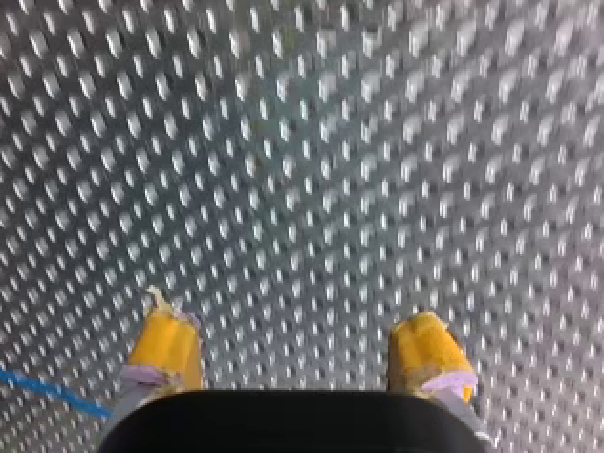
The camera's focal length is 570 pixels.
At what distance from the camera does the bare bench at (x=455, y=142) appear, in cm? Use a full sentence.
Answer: Looking through the camera, the bare bench at (x=455, y=142) is about 27.7 centimeters away.
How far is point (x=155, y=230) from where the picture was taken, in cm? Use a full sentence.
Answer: Point (x=155, y=230) lies at roughly 33.5 centimeters from the camera.
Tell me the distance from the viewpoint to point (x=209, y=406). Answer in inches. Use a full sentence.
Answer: The range from the camera to point (x=209, y=406) is 3.5 inches.
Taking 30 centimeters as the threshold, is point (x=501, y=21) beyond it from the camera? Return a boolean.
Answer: false
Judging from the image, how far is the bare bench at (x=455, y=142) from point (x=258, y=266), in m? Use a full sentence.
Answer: The segment joining the bare bench at (x=455, y=142) and point (x=258, y=266) has a length of 0.132 meters.
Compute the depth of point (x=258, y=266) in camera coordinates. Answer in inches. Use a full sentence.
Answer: The range from the camera to point (x=258, y=266) is 13.3 inches.
